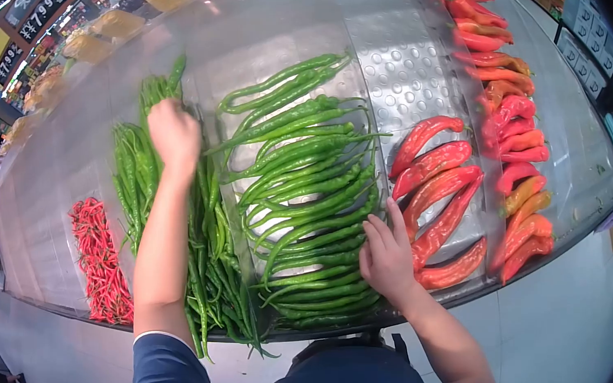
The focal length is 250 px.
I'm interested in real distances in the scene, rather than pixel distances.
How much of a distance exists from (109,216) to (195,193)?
334mm

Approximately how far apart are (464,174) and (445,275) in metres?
0.205

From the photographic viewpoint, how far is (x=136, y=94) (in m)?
0.500

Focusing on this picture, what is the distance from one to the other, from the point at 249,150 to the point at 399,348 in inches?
25.14

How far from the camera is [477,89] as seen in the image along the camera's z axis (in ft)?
1.240

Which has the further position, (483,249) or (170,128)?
(483,249)

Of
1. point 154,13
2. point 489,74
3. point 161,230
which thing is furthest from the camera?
point 154,13

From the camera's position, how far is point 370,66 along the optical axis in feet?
1.489

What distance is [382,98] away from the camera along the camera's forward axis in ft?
1.524

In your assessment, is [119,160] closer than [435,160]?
No

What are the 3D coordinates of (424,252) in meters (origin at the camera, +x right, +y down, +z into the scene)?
(0.229, 0.111, 0.433)

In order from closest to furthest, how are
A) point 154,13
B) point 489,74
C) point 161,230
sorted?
point 161,230 < point 489,74 < point 154,13

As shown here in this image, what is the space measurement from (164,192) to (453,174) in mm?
516

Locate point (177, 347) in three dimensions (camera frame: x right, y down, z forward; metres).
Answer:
(-0.148, 0.188, 0.228)

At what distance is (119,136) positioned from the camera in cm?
49.1

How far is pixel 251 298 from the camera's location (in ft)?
1.494

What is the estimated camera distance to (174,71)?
1.522 feet

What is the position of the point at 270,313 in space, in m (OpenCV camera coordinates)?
(-0.073, 0.268, 0.502)

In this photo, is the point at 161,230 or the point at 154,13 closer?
the point at 161,230

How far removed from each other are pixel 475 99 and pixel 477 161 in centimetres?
13.8

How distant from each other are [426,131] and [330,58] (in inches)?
8.97

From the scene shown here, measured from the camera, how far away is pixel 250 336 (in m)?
0.428

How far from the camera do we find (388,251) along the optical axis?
14.07 inches
